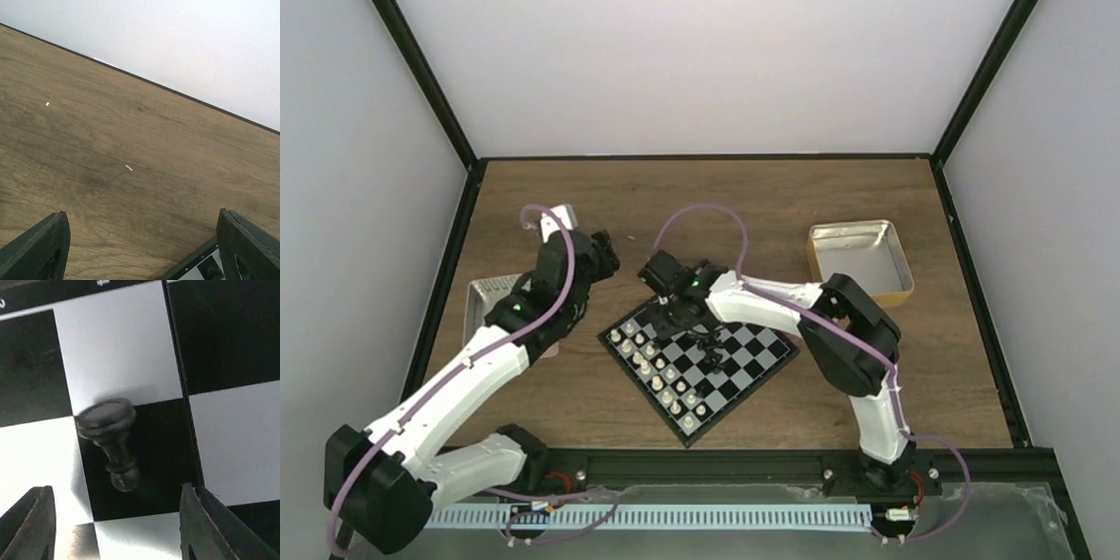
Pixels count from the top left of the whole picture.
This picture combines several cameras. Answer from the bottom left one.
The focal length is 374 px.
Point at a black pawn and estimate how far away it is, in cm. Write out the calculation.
Pixel: (111, 443)
Edges: (104, 401), (109, 476)
Apparent size = sqrt((109 - 104)^2 + (476 - 401)^2) = 75 px
True size ≈ 2.2 cm
Distance from the camera = focal length * true size / apparent size = 374 * 2.2 / 75 = 11.0 cm
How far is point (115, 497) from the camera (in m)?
0.107
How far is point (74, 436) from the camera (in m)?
0.108
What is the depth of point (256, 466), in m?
0.100
